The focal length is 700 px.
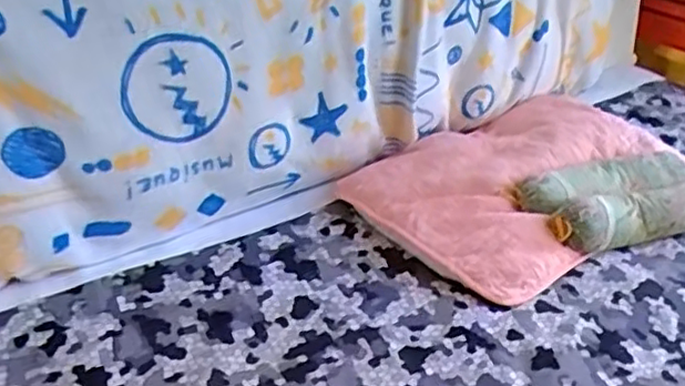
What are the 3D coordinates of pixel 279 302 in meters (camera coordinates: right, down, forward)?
(-0.091, 0.159, 1.017)

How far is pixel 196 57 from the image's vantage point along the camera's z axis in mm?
1010

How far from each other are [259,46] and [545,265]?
1.838ft

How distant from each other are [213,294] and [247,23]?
0.404 metres

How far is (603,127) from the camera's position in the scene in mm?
1409

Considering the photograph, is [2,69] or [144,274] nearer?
[2,69]

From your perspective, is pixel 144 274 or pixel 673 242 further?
pixel 673 242

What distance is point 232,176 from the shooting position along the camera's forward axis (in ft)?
3.733

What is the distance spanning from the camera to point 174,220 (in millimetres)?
1104

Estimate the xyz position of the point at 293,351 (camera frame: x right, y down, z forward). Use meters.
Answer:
(-0.066, 0.213, 0.944)

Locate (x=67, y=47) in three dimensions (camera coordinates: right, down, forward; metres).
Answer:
(-0.356, -0.188, 0.907)

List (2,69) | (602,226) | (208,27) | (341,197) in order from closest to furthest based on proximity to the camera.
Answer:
(2,69) → (208,27) → (602,226) → (341,197)

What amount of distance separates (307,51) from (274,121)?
0.126 meters

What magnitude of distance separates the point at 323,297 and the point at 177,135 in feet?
1.071

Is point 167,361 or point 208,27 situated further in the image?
point 208,27

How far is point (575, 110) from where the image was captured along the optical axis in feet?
4.869

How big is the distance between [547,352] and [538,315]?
7.4 centimetres

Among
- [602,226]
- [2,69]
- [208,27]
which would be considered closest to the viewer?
[2,69]

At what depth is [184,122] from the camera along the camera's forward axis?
41.21 inches

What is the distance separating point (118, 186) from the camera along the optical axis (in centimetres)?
101.2

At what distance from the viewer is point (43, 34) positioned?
876 mm

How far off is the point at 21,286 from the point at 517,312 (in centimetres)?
71.2

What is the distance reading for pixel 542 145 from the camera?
4.287 ft
